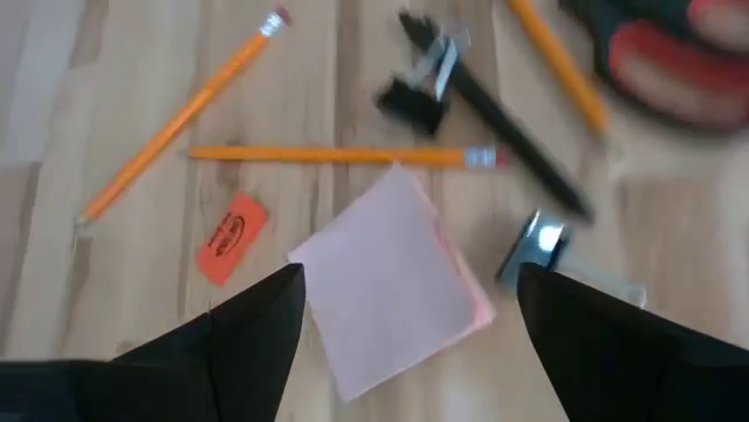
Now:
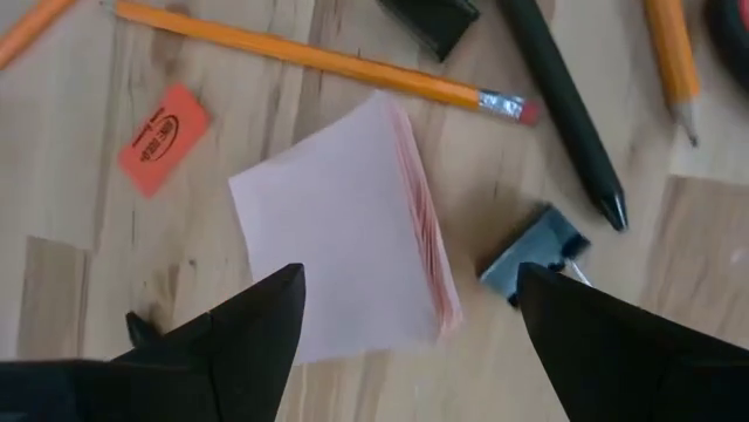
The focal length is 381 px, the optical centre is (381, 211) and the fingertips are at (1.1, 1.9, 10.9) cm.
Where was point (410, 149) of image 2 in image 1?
[426, 199]
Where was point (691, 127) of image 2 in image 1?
[613, 146]
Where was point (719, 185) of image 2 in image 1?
[649, 182]
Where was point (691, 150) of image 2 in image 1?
[619, 161]
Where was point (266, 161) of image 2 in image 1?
[316, 233]
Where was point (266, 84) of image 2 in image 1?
[306, 180]
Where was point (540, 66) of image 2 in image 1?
[500, 125]
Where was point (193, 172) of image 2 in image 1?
[257, 257]
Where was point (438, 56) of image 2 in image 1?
[428, 133]
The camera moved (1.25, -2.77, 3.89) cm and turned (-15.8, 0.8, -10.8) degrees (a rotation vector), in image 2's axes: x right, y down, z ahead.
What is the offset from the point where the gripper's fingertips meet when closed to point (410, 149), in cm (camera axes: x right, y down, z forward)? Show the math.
Same point in image 1: (426, 199)
Lens distortion: small
Without the rotation = (426, 199) rotated by (15.8, -0.8, 10.8) degrees = (434, 100)
Parallax in y = 100 − 149 = -49 px
Pixels from centre = 100 − 211 = -111 px
Depth = (focal length × move down − pixels from centre × move ahead) ÷ parallax = (381 × (-2.77) − (-111) × 3.89) ÷ (-49) = (-1055.37 − (-431.79)) ÷ (-49) = -623.58 ÷ (-49) = 12.7 cm
Right of the camera = (x − centre x) × depth ÷ focal length = (410 − 381) × 12.7 ÷ 381 = 1.0 cm
Down from the camera = (y − centre y) × depth ÷ focal length = (149 − 211) × 12.7 ÷ 381 = -2.1 cm
From the fingertips = (right, down, depth) − fingertips = (1.0, -2.1, 12.7) − (1.1, 1.9, 10.9) = (-0.1, -4.0, 1.8) cm
Between the fingers? no
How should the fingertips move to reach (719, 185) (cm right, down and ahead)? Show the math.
Same point in image 1: (649, 182)
Lens distortion: small
Without the rotation = (649, 182) rotated by (15.8, -0.8, 10.8) degrees = (663, 126)
Parallax in y = 126 − 185 = -59 px
Pixels from centre = 126 − 211 = -85 px
Depth = (focal length × move down − pixels from centre × move ahead) ÷ parallax = (381 × (-2.77) − (-85) × 3.89) ÷ (-59) = (-1055.37 − (-330.65)) ÷ (-59) = -724.72 ÷ (-59) = 12.3 cm
Right of the camera = (x − centre x) × depth ÷ focal length = (719 − 381) × 12.3 ÷ 381 = 10.9 cm
Down from the camera = (y − centre y) × depth ÷ focal length = (185 − 211) × 12.3 ÷ 381 = -0.8 cm
From the fingertips = (right, down, depth) − fingertips = (10.9, -0.8, 12.3) − (1.1, 1.9, 10.9) = (9.8, -2.7, 1.4) cm
Between the fingers? no
